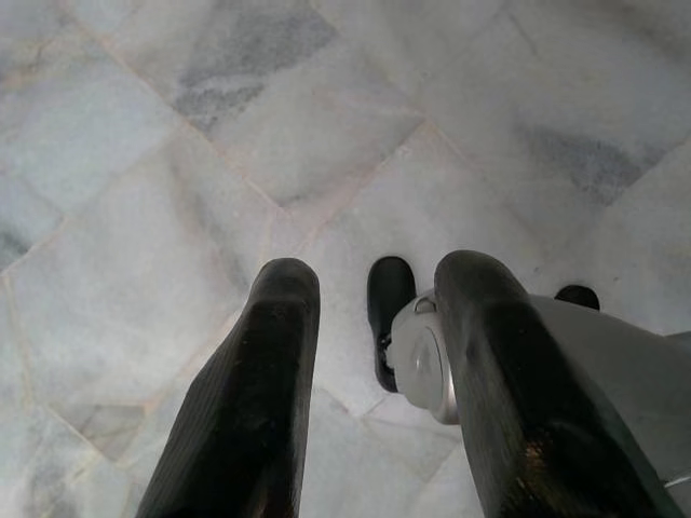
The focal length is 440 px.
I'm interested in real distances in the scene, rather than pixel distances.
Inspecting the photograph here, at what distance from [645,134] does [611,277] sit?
0.214 m

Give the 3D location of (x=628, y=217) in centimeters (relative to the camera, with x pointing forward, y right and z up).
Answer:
(63.8, 40.9, 5.9)

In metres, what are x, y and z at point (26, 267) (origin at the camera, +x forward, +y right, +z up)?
(0.654, -0.483, -0.014)

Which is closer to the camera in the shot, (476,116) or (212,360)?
(212,360)

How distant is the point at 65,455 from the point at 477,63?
2.771 feet

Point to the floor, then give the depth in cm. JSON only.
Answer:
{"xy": [163, 118], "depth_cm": 64.4}

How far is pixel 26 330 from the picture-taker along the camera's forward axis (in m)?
0.655

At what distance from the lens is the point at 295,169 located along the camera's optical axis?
25.26 inches

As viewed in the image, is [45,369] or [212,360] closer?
[212,360]

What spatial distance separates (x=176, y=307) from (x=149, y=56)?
371mm

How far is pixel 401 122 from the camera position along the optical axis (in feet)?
2.092

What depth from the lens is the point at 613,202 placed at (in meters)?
0.638

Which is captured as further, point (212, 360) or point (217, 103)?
point (217, 103)

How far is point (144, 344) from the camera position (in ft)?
2.146

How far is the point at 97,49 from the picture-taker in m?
0.643

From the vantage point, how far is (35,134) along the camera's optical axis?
0.649 m

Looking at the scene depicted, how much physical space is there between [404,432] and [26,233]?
2.087 feet

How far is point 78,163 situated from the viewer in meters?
0.649
